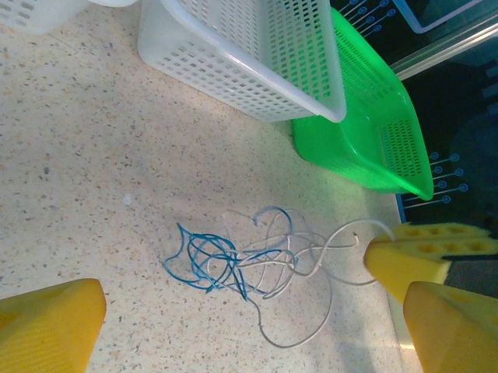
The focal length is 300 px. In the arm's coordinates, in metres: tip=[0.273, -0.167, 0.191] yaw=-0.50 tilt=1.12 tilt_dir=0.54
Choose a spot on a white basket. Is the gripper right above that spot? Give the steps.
White basket: pixel (258, 74)
Where the gripper would land: (69, 307)
Gap right in the picture ≈ 0.076 m
Gap up in the picture ≈ 0.188 m
Picture right, in the arm's axes = (cos(yaw), sin(yaw)) = (cos(-0.50), sin(-0.50)) = (0.878, -0.479)
Picture up, in the arm's axes = (-sin(yaw), cos(yaw)) = (0.479, 0.878)
Move = gap right × picture right + gap up × picture up = 0.076 × (0.878, -0.479) + 0.188 × (0.479, 0.878) = (0.157, 0.129) m
Target = tip + move = (0.273, -0.167) + (0.157, 0.129) = (0.430, -0.038) m
Length of the move = √(0.157² + 0.129²) = 0.203 m
Lined up (within 0.02 m)? 0.203 ≥ 0.02, so no
